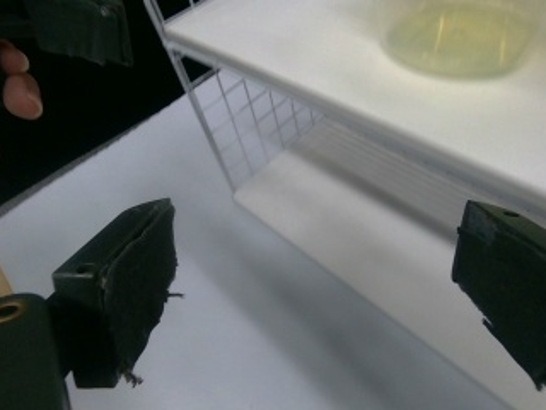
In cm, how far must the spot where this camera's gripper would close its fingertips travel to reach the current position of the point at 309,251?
23.9

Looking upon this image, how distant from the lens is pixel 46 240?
43.3 cm

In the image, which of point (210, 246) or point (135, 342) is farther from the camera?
point (210, 246)

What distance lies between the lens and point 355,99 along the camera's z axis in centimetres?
17.3

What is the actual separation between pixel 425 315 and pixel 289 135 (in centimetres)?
26.1

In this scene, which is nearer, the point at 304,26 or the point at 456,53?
the point at 456,53

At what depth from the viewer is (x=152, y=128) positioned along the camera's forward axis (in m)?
0.525

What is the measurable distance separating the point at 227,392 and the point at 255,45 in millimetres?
257

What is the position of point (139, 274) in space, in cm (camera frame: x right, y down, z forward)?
(-2.7, 1.4, 7.6)

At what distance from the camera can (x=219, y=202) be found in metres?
0.418

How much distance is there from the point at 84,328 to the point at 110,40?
0.119m

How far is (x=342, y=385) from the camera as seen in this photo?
11.12 inches

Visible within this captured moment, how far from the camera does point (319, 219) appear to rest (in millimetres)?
366

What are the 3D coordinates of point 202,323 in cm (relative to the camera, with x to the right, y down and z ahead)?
(-6.4, 10.7, 33.5)

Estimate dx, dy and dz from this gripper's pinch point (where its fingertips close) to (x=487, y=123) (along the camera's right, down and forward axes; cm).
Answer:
(7.7, -4.0, 3.7)

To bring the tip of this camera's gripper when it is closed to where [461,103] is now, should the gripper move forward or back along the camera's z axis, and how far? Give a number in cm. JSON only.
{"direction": "forward", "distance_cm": 4.8}

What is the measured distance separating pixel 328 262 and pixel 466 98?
204mm

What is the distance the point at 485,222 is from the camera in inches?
3.36

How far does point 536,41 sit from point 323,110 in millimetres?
108

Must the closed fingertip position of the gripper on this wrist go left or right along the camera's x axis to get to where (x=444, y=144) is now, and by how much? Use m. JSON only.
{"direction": "right", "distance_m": 0.058}

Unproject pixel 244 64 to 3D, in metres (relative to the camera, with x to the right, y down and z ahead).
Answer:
(-0.016, -0.081, 0.213)

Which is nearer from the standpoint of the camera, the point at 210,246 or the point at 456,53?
the point at 456,53

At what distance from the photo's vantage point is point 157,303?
0.276ft

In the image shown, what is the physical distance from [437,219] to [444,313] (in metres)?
0.089

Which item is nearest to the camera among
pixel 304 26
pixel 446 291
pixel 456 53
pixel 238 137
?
pixel 456 53

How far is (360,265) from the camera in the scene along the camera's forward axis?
0.328 m

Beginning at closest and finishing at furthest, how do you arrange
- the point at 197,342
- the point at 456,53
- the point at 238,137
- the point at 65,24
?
1. the point at 65,24
2. the point at 456,53
3. the point at 197,342
4. the point at 238,137
